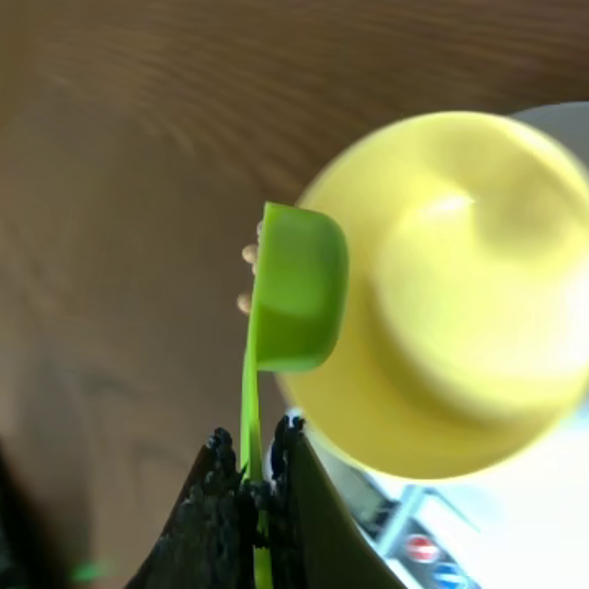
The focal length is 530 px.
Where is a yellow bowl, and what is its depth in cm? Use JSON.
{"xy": [465, 203], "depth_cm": 19.9}
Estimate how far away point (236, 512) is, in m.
0.07
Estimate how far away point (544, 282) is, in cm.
17.6
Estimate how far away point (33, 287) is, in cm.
59.4
